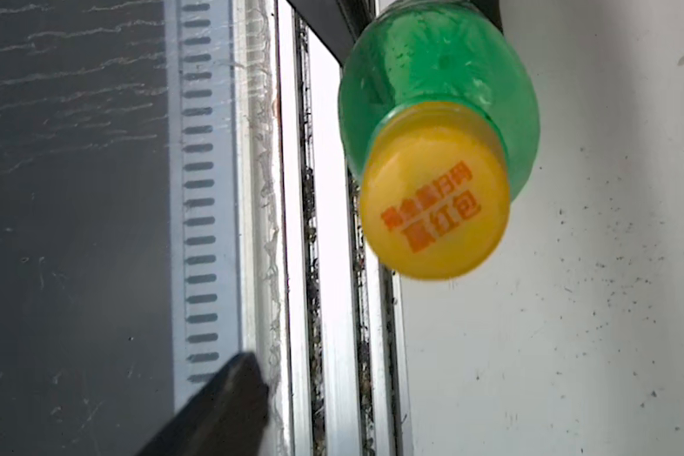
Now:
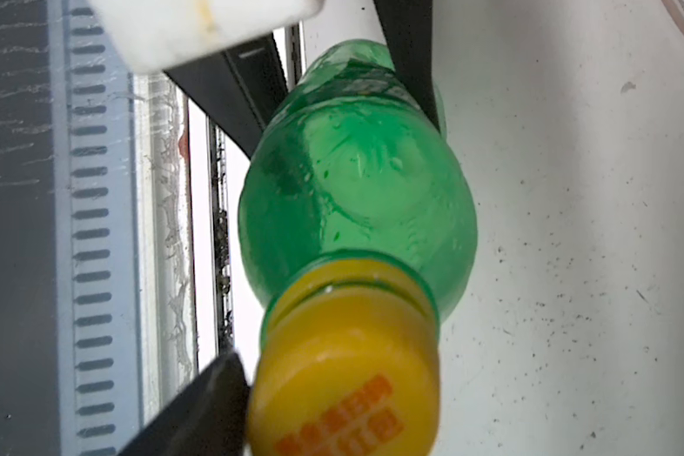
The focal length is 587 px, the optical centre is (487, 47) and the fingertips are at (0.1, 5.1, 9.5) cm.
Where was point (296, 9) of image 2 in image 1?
out of view
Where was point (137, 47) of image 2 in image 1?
out of view
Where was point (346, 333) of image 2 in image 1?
[435, 130]
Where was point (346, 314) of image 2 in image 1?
[434, 120]
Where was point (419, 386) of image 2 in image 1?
[495, 181]
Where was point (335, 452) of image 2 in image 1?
[427, 225]
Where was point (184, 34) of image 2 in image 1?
out of view
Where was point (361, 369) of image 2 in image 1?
[448, 156]
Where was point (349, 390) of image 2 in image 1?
[438, 173]
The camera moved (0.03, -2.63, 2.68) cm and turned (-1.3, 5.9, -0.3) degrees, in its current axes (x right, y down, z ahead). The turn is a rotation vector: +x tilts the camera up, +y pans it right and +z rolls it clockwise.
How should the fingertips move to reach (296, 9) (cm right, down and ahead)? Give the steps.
Match in image 1: out of view, so can't triangulate
Depth: about 9.2 cm
Right of the camera = (x - centre x) * depth / focal length = (296 - 487) * 9.2 / 587 = -3.0 cm
Down from the camera = (y - centre y) * depth / focal length = (9 - 47) * 9.2 / 587 = -0.6 cm
From the fingertips = (right, down, depth) - fingertips = (-3.0, -0.6, 9.2) - (0.1, 5.1, 9.5) = (-3.1, -5.7, -0.3) cm
Between the fingers? no
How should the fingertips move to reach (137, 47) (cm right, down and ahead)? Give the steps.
Match in image 1: out of view, so can't triangulate
Depth: about 8.9 cm
Right of the camera = (x - centre x) * depth / focal length = (137 - 487) * 8.9 / 587 = -5.3 cm
Down from the camera = (y - centre y) * depth / focal length = (47 - 47) * 8.9 / 587 = 0.0 cm
From the fingertips = (right, down, depth) - fingertips = (-5.3, 0.0, 8.9) - (0.1, 5.1, 9.5) = (-5.4, -5.1, -0.6) cm
Between the fingers? no
